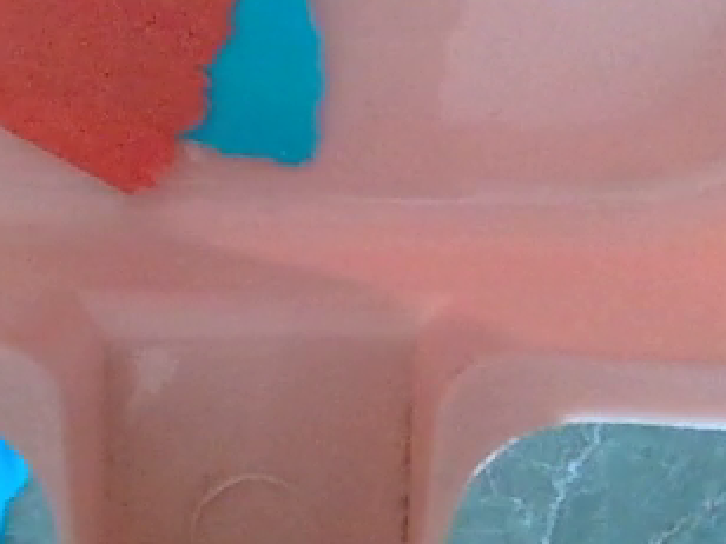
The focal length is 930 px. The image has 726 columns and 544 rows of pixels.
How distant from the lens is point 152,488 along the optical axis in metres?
0.06

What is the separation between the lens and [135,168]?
0.08 metres

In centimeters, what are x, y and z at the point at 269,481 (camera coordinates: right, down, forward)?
(-0.6, 1.4, 6.3)

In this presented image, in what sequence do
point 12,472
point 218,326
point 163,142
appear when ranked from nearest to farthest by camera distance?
point 218,326, point 163,142, point 12,472

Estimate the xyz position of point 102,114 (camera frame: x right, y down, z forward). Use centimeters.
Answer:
(-2.3, -1.4, 8.0)

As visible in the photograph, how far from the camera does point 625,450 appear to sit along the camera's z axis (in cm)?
21.1

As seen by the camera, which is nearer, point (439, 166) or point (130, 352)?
point (130, 352)

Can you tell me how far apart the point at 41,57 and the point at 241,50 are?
0.058 feet

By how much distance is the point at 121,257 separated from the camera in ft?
0.24

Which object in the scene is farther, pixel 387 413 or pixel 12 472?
pixel 12 472

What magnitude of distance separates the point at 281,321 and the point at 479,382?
1.3 cm

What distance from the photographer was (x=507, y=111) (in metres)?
0.09

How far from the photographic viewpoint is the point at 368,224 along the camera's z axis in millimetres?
82

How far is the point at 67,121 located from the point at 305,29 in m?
0.02

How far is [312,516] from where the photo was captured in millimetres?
64

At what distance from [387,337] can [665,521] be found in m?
0.18

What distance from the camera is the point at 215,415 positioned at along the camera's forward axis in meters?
0.06

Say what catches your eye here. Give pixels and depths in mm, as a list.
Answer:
- dustpan handle (251,467): 63 mm
